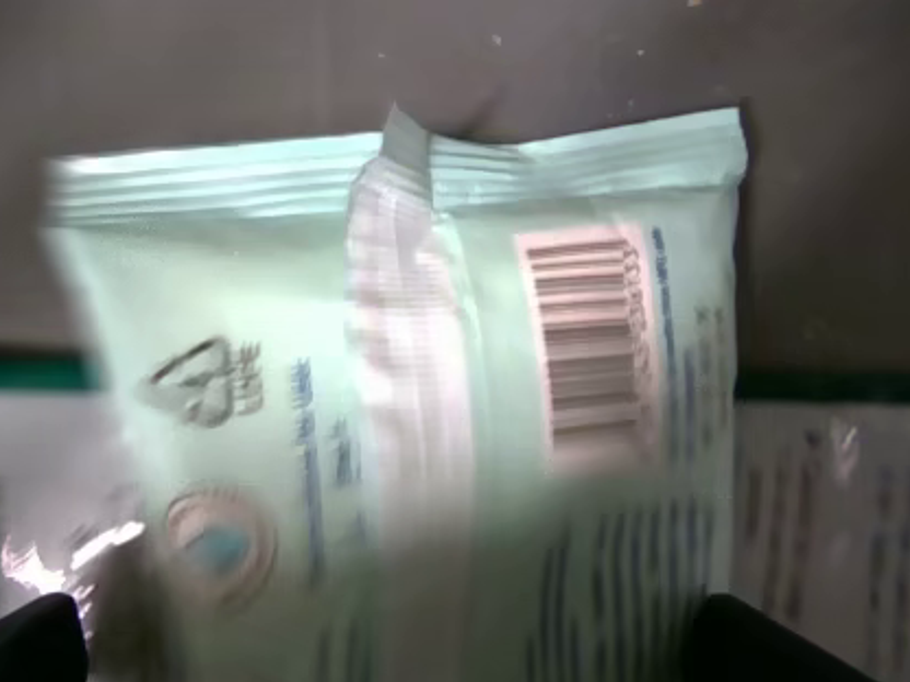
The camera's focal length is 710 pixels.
Q: To drag the barcode seen at (585, 263) across to the teal packet seen at (418, 374), does it go up or down in the image?
A: down
Q: If the barcode seen at (585, 263) stays put, which way does the teal packet seen at (418, 374) go to reach it, right or left?
A: right
